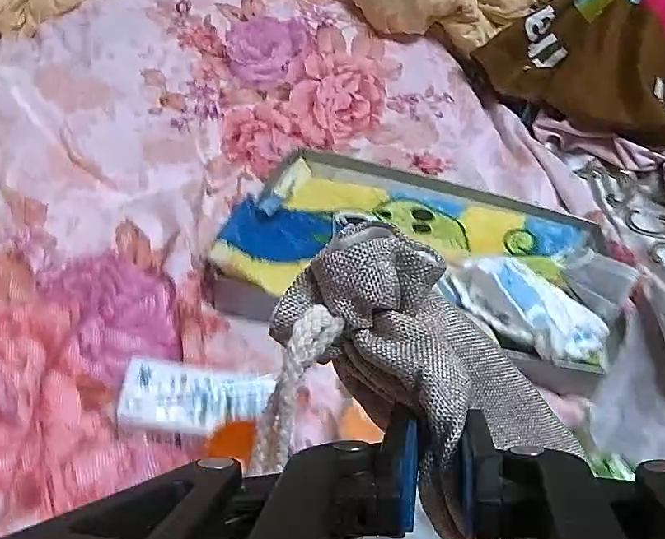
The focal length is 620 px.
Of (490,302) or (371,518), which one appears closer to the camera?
(371,518)

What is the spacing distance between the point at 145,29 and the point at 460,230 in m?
0.478

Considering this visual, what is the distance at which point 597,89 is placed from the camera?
2.423 ft

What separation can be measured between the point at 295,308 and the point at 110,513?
83mm

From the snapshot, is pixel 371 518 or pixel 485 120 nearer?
pixel 371 518

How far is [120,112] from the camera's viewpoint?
26.10 inches

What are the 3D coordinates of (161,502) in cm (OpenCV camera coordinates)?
(-2.6, 3.4, 8.4)

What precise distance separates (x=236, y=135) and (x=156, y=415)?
437mm

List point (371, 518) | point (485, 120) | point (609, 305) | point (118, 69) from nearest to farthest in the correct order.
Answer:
point (371, 518) → point (609, 305) → point (118, 69) → point (485, 120)

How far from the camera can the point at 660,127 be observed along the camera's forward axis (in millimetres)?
690

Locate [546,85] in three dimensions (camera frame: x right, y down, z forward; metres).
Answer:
(0.295, -0.262, 0.805)

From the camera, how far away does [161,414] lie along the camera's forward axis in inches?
14.48

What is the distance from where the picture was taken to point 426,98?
82.9 cm

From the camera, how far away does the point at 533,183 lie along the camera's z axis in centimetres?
73.1

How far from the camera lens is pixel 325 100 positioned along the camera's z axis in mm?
786

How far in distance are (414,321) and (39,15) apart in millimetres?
794

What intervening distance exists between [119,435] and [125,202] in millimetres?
257

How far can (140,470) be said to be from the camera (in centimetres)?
33.9

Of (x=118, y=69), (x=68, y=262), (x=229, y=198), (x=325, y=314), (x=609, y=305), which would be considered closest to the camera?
(x=325, y=314)

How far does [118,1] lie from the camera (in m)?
0.750

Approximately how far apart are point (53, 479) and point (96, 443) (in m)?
0.041

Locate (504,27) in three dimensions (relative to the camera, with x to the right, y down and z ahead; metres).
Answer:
(0.248, -0.367, 0.851)

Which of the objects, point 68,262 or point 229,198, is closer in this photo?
point 68,262
